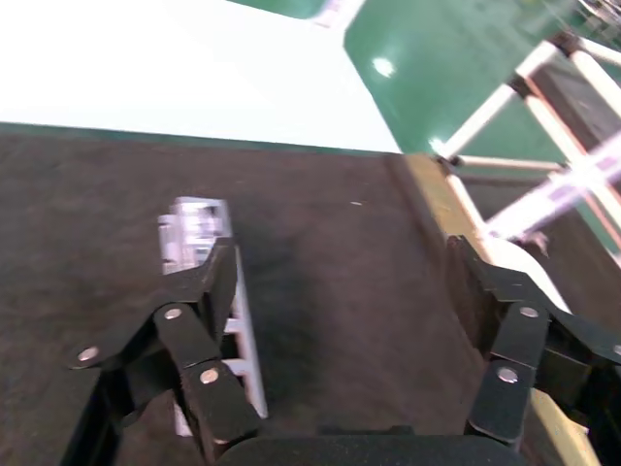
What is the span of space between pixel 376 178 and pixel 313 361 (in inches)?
6.63

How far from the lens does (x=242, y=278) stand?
23.8cm

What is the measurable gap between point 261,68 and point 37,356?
0.401 meters

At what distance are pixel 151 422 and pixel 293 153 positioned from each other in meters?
0.202

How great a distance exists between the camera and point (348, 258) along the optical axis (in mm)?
285

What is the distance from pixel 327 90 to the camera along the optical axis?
0.542 m

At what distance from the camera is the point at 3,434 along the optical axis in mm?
150

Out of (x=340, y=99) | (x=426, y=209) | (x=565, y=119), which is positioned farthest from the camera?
(x=565, y=119)

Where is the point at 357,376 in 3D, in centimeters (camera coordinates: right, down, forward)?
(2.7, 8.3, 24.2)

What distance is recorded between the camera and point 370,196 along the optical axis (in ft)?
1.074

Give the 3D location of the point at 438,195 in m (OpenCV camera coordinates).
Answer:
(0.110, -0.032, 0.362)

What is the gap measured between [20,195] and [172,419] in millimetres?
127

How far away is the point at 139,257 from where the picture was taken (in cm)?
21.3

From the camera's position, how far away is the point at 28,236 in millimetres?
193

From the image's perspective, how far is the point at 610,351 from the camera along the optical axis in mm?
95

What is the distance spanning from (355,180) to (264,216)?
3.74 inches

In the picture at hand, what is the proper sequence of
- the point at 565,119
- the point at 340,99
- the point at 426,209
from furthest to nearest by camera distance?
1. the point at 565,119
2. the point at 340,99
3. the point at 426,209

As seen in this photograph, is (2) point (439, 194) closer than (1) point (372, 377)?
No

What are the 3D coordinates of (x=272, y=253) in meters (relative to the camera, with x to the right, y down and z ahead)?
(-0.023, 0.013, 0.257)

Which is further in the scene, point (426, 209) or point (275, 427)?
point (426, 209)

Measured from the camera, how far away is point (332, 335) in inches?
9.79

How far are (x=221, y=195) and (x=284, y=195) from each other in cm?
4.6

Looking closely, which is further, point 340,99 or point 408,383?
point 340,99
